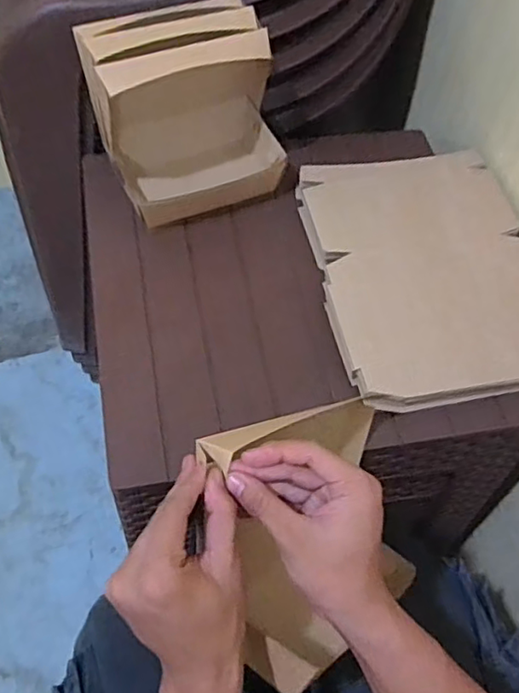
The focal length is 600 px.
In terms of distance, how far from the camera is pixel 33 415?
123.3 centimetres

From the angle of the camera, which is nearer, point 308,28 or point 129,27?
point 129,27

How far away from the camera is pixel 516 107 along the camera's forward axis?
719mm

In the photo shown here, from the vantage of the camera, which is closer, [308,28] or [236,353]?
[236,353]

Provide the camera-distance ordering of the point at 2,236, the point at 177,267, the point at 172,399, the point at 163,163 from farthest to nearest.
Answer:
the point at 2,236 → the point at 163,163 → the point at 177,267 → the point at 172,399

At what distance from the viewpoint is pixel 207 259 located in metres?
0.697

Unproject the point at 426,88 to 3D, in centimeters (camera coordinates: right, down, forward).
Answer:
(24.3, -36.8, 92.0)

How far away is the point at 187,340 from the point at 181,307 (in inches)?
1.69

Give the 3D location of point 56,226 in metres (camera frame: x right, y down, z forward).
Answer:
(-0.283, -0.163, 0.877)

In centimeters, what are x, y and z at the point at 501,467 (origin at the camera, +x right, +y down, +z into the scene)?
(28.2, 14.1, 68.2)

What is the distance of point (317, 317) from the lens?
2.160ft

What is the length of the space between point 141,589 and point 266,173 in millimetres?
533

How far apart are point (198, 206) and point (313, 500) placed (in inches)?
16.96

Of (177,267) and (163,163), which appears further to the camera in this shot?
(163,163)

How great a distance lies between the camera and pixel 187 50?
65.1 centimetres

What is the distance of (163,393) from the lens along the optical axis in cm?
60.2

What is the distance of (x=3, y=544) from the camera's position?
3.549 feet

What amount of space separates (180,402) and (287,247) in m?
0.230

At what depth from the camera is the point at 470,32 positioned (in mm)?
798

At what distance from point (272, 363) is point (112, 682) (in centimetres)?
34.4

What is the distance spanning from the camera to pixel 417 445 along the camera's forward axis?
0.587 meters

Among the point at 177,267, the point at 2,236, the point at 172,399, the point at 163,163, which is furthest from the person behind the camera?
the point at 2,236

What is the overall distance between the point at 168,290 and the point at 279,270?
0.416 feet
